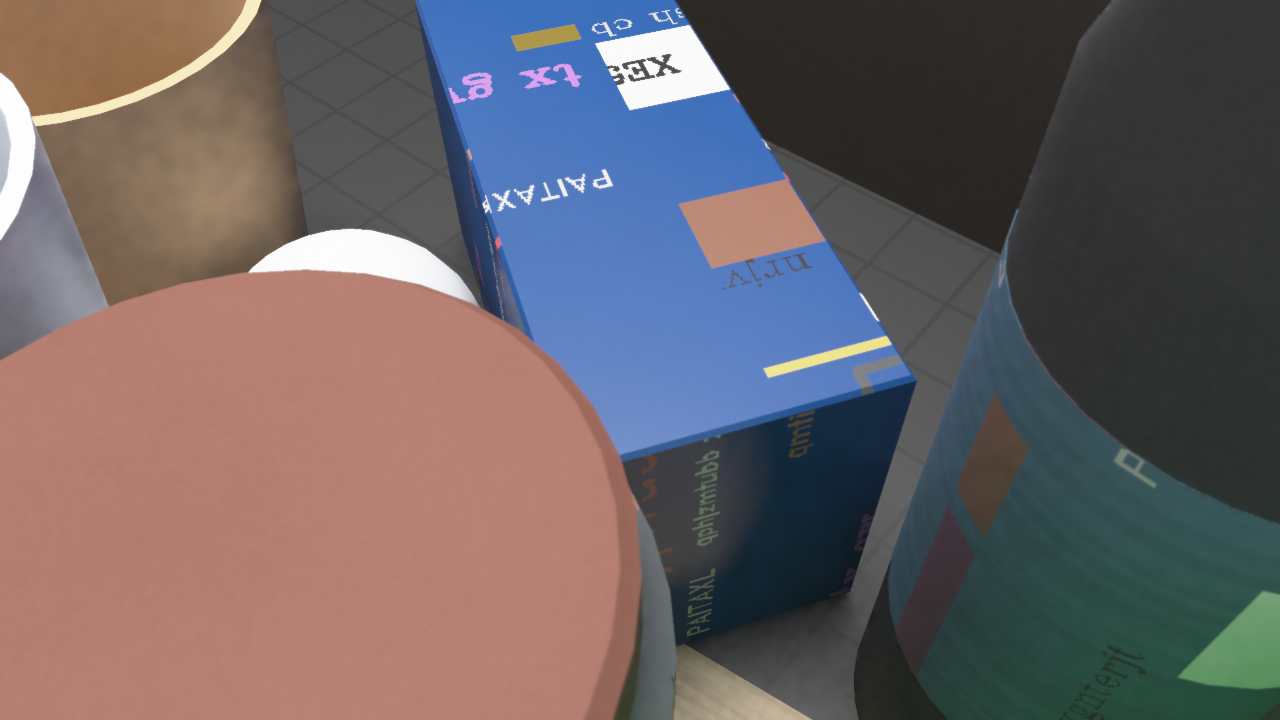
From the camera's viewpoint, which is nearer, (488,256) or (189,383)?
(189,383)

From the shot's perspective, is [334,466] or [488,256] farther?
[488,256]

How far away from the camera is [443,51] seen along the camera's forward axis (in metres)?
0.22

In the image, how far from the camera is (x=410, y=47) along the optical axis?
0.35m

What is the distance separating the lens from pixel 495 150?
19.5 cm

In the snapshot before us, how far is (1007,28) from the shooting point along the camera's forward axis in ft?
1.59

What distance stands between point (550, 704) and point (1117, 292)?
0.06m

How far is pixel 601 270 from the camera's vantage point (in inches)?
6.85

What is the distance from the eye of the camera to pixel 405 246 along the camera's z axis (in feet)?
0.69

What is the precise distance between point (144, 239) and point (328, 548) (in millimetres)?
139

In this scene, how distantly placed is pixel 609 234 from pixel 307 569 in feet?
0.32

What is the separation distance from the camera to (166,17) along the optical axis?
239mm

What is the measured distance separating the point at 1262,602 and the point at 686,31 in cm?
16.0

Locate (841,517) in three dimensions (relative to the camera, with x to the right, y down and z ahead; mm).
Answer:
(37, 29, 187)

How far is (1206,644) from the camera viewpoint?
0.364ft

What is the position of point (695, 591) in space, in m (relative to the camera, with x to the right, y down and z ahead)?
(0.010, 0.043, 0.191)

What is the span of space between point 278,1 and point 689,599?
28.2 centimetres

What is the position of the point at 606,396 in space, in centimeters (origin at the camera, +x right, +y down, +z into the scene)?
(-0.5, 0.6, 15.7)

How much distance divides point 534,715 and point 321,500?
31 mm

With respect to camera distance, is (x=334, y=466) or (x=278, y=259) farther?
(x=278, y=259)

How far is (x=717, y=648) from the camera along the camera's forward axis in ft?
0.68
